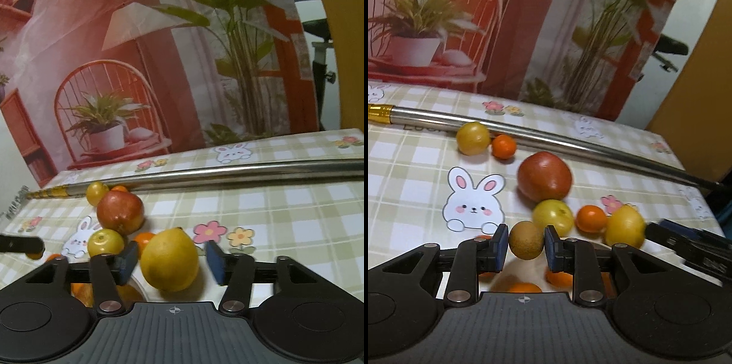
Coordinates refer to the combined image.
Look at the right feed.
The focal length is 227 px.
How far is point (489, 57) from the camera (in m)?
0.56
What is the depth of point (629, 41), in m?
0.56
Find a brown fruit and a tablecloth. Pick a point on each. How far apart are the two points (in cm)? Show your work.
Brown fruit: pixel (526, 241), depth ≈ 13.6 cm
Tablecloth: pixel (379, 159), depth ≈ 25.7 cm
Gap across the image ≈ 20.6 cm
Depth gap = 25.7 − 13.6 = 12.1 cm
Total distance = √(gap across the image² + depth gap²) = √(20.6² + 12.1²) = 23.9 cm
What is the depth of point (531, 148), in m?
0.36
